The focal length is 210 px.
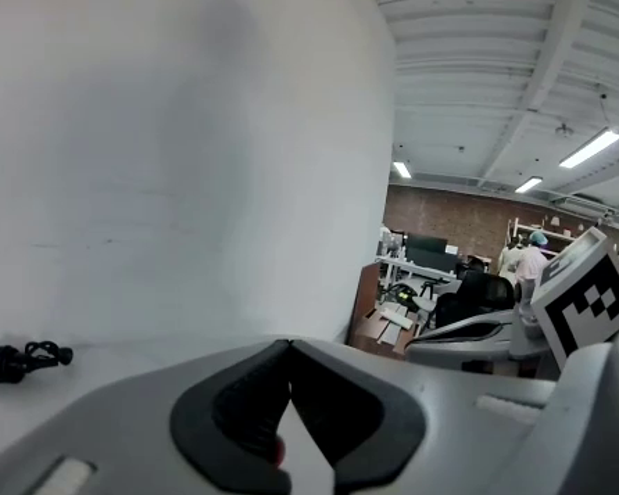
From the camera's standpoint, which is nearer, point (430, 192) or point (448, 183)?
point (448, 183)

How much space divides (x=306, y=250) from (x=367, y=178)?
630 mm

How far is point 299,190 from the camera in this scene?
2.071 feet

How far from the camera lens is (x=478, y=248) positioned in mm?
4551

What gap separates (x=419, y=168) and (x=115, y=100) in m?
5.72

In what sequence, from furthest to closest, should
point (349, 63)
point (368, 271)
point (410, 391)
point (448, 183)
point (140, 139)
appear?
1. point (448, 183)
2. point (368, 271)
3. point (349, 63)
4. point (140, 139)
5. point (410, 391)

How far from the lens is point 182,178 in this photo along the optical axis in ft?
1.10

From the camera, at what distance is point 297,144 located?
58.1 cm

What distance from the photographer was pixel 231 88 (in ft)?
1.19

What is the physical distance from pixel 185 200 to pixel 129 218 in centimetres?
10.7

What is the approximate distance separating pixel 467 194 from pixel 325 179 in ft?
18.87

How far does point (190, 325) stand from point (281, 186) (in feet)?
1.38

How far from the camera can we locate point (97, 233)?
231 millimetres

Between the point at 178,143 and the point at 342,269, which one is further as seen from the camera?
the point at 342,269

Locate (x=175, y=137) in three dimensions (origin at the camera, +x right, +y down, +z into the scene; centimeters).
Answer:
(-23.6, -19.8, 30.2)

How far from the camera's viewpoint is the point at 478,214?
15.011 ft

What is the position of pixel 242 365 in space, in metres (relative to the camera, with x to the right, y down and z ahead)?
(-0.027, 0.050, 0.079)

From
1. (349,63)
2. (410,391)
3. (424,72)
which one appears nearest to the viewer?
(410,391)

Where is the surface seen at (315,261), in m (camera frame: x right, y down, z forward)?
(0.025, 0.054, 0.808)

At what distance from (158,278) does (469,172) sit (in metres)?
5.85

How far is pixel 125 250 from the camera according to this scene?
0.897ft

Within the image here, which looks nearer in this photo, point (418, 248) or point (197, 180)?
point (197, 180)

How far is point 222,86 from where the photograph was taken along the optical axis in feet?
1.13
